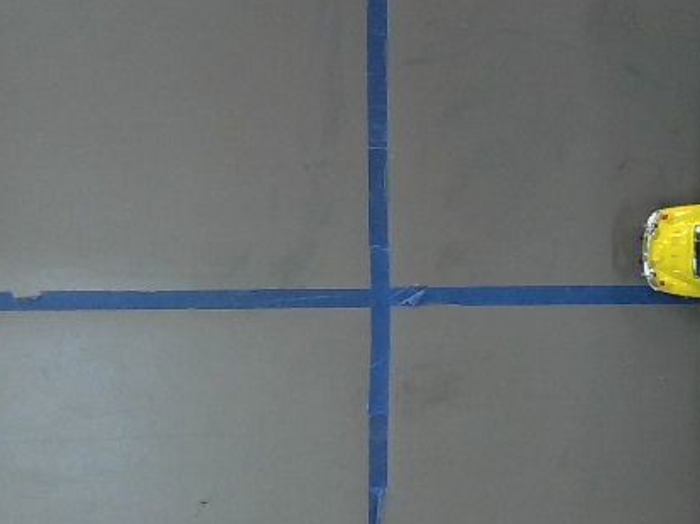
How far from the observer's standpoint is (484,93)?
0.40 m

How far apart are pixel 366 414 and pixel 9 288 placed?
198mm

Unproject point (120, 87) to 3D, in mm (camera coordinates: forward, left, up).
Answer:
(403, 116, 89)

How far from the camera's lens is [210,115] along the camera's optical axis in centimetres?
40.4

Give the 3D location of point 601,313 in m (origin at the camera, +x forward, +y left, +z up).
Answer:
(0.411, -0.132, -0.027)

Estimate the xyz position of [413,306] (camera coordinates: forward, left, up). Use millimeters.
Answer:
(411, -33, -24)

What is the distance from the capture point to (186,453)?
0.42 m

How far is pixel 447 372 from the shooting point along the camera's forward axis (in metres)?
0.41

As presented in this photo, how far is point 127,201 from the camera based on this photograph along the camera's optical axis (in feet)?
1.34

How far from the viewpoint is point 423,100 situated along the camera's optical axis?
40.2cm

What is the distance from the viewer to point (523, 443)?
1.366 feet

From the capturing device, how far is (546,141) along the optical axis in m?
0.40

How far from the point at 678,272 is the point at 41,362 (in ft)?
1.08

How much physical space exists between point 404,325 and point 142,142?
164mm

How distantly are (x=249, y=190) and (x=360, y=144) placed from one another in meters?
0.06

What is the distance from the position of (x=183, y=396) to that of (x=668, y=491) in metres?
0.27

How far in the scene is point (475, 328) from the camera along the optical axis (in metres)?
0.41
